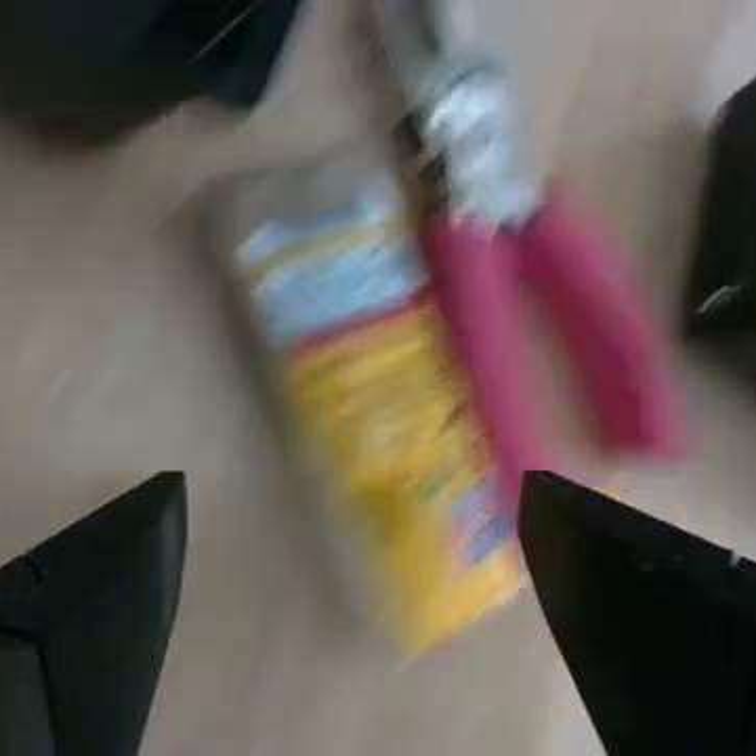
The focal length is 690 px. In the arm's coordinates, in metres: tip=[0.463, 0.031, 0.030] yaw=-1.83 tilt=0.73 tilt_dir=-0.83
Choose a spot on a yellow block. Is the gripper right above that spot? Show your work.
Yellow block: at (379, 410)
Spot straight below the gripper: (279, 506)
Offset right in the image ≈ 0.011 m
Offset up in the image ≈ 0.017 m
Image right, in the arm's axes = (cos(yaw), sin(yaw)) = (cos(-1.83), sin(-1.83)) = (-0.256, -0.967)
Image up, in the arm's axes = (-sin(yaw), cos(yaw)) = (0.967, -0.256)
Move = offset right * image right + offset up * image up = 0.011 * (-0.256, -0.967) + 0.017 * (0.967, -0.256) = (0.014, -0.015) m
Target = tip + move = (0.463, 0.031) + (0.014, -0.015) = (0.477, 0.016) m
Distance to move = sqrt(0.014^2 + (-0.015)^2) = 0.021 m
Lined up (within 0.02 m)? 0.021 >= 0.02, so no
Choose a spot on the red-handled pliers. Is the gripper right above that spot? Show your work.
Red-handled pliers: at (595, 316)
Spot straight below the gripper: (279, 506)
Offset right in the image ≈ 0.075 m
Offset up in the image ≈ 0.047 m
Image right, in the arm's axes = (cos(yaw), sin(yaw)) = (cos(-1.83), sin(-1.83)) = (-0.256, -0.967)
Image up, in the arm's axes = (-sin(yaw), cos(yaw)) = (0.967, -0.256)
Move = offset right * image right + offset up * image up = 0.075 * (-0.256, -0.967) + 0.047 * (0.967, -0.256) = (0.026, -0.085) m
Target = tip + move = (0.463, 0.031) + (0.026, -0.085) = (0.489, -0.054) m
Distance to move = sqrt(0.026^2 + (-0.085)^2) = 0.089 m
Lined up (within 0.02 m)? 0.089 >= 0.02, so no
